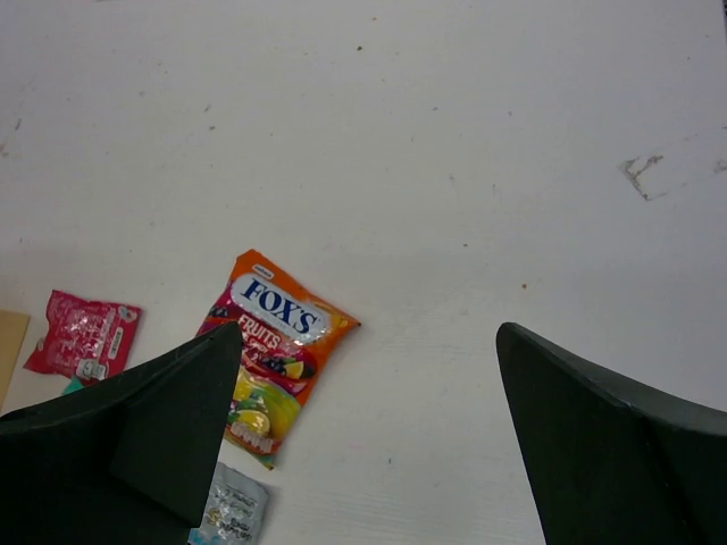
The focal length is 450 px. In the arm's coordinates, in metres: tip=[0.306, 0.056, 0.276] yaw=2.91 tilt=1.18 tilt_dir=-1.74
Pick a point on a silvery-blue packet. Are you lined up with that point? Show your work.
Silvery-blue packet: pixel (234, 511)
Where the gripper would land if lowered vertically: (415, 386)
Error right in the picture ≈ -0.159 m
Error up in the picture ≈ -0.106 m
Picture right, in the arm's axes = (cos(yaw), sin(yaw)) = (cos(2.91), sin(2.91)) = (-0.973, 0.230)
Picture up, in the arm's axes = (-sin(yaw), cos(yaw)) = (-0.230, -0.973)
Move = error right * picture right + error up * picture up = -0.159 * (-0.973, 0.230) + (-0.106) * (-0.230, -0.973) = (0.179, 0.067) m
Goal = tip + move = (0.306, 0.056) + (0.179, 0.067) = (0.485, 0.123) m
Distance to move = sqrt(0.179^2 + 0.067^2) = 0.191 m
Lined up (within 0.02 m)? 0.191 >= 0.02, so no
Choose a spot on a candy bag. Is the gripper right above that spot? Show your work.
Candy bag: pixel (278, 351)
Where the gripper would land if lowered vertically: (415, 386)
Error right in the picture ≈ -0.114 m
Error up in the picture ≈ 0.027 m
Picture right, in the arm's axes = (cos(yaw), sin(yaw)) = (cos(2.91), sin(2.91)) = (-0.973, 0.230)
Picture up, in the arm's axes = (-sin(yaw), cos(yaw)) = (-0.230, -0.973)
Move = error right * picture right + error up * picture up = -0.114 * (-0.973, 0.230) + 0.027 * (-0.230, -0.973) = (0.105, -0.052) m
Goal = tip + move = (0.306, 0.056) + (0.105, -0.052) = (0.411, 0.004) m
Distance to move = sqrt(0.105^2 + (-0.052)^2) = 0.117 m
Lined up (within 0.02 m)? 0.117 >= 0.02, so no
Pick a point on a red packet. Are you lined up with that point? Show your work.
Red packet: pixel (82, 336)
Where the gripper would land if lowered vertically: (415, 386)
Error right in the picture ≈ -0.331 m
Error up in the picture ≈ 0.048 m
Picture right, in the arm's axes = (cos(yaw), sin(yaw)) = (cos(2.91), sin(2.91)) = (-0.973, 0.230)
Picture up, in the arm's axes = (-sin(yaw), cos(yaw)) = (-0.230, -0.973)
Move = error right * picture right + error up * picture up = -0.331 * (-0.973, 0.230) + 0.048 * (-0.230, -0.973) = (0.311, -0.123) m
Goal = tip + move = (0.306, 0.056) + (0.311, -0.123) = (0.617, -0.067) m
Distance to move = sqrt(0.311^2 + (-0.123)^2) = 0.334 m
Lined up (within 0.02 m)? 0.334 >= 0.02, so no
